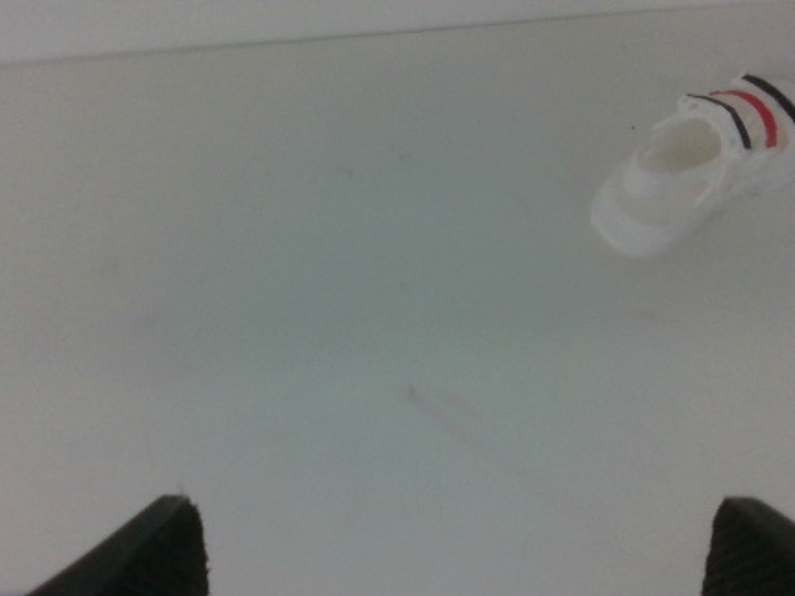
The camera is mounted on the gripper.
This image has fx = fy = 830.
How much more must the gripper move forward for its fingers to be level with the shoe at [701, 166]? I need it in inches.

About 12.0 in along the axis.

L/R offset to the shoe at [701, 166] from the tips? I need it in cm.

About 13.3 cm right.

